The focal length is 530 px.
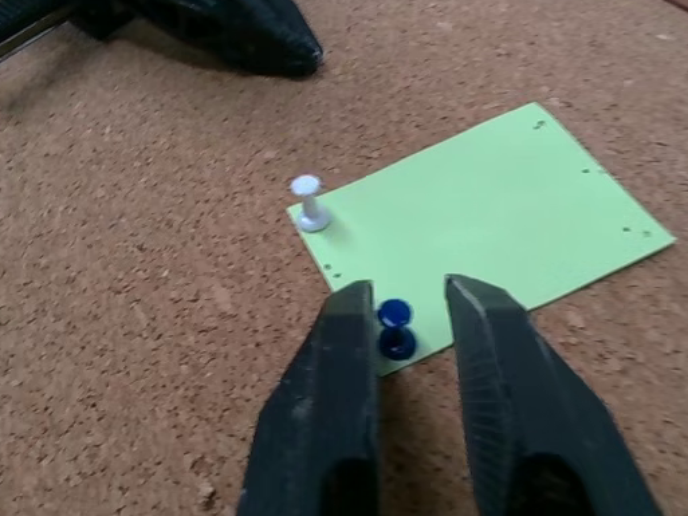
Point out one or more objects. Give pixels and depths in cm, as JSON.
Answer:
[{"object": "blue pushpin", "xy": [394, 326], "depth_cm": 9.8}, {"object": "white pushpin", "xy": [310, 207], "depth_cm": 12.3}]

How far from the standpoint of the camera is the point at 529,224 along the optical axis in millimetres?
125

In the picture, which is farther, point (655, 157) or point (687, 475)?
point (655, 157)

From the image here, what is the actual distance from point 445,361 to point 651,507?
0.052 metres

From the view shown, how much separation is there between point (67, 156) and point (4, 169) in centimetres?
1.7

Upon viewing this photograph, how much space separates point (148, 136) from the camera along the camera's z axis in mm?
152

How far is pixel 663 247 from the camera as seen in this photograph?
11.9 centimetres

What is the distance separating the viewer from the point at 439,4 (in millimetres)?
192

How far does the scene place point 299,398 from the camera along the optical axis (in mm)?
68

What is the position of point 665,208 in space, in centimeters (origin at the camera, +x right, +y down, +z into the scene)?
(7.9, -1.2, 12.6)

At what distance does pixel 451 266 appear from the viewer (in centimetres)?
11.8

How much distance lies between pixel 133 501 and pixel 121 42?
0.156m

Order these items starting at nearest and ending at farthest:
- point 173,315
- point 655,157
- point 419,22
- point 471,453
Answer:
point 471,453
point 173,315
point 655,157
point 419,22

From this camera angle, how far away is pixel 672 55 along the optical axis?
0.548 feet

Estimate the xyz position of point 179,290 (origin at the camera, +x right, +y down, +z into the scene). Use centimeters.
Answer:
(-3.6, 0.7, 11.8)

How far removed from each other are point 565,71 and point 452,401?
11.8 cm

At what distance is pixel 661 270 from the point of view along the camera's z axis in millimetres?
115

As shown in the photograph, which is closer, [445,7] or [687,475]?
[687,475]
